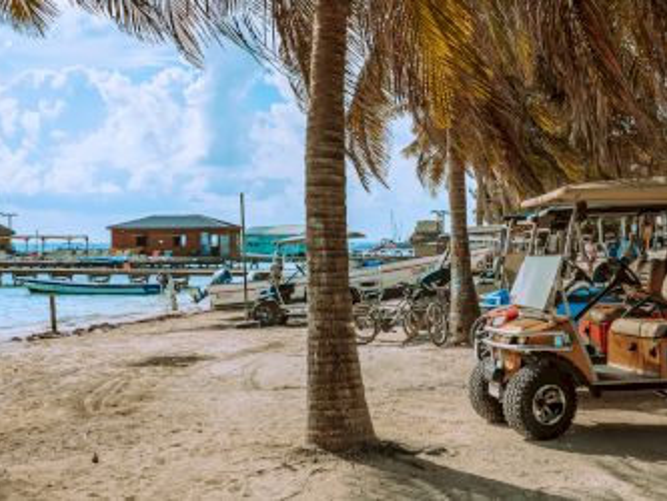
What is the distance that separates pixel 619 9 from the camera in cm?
756

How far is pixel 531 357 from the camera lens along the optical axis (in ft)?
23.7

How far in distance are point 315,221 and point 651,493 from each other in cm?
298

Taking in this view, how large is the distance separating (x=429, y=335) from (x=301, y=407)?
21.4 ft

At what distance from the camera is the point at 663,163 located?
7812 mm

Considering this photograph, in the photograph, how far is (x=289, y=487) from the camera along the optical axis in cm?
594

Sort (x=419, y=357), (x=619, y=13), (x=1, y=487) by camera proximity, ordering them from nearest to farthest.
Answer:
1. (x=1, y=487)
2. (x=619, y=13)
3. (x=419, y=357)

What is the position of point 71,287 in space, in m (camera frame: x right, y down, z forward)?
(-13.77, 1.94, 43.25)

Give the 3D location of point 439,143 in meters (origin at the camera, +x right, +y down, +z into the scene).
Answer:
(1.37, -1.39, 11.01)

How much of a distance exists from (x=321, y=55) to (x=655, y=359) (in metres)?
3.75

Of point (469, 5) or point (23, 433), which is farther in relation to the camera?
point (23, 433)

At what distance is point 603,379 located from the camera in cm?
724

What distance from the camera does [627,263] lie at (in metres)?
8.25

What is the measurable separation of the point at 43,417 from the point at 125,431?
1.59m

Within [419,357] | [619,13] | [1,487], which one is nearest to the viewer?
[1,487]

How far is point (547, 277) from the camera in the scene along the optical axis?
7519mm

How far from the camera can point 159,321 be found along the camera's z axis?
25.4 m

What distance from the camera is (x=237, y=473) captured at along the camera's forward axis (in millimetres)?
6383

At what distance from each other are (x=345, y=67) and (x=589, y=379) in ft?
10.8

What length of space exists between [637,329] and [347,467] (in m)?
2.91

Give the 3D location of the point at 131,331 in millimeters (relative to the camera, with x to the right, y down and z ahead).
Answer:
(-5362, 2148, 21928)

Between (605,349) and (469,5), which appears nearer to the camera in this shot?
(469,5)

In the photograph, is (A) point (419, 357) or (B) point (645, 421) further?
(A) point (419, 357)
